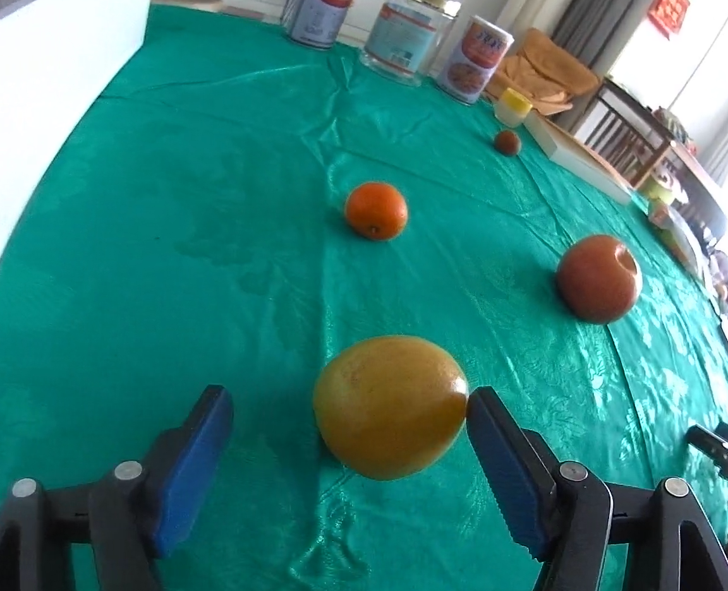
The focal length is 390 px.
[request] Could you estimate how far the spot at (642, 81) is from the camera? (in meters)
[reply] Around 1.883 meters.
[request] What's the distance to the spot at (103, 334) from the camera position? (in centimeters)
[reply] Around 12.7 centimeters.
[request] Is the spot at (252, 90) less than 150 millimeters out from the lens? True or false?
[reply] False.
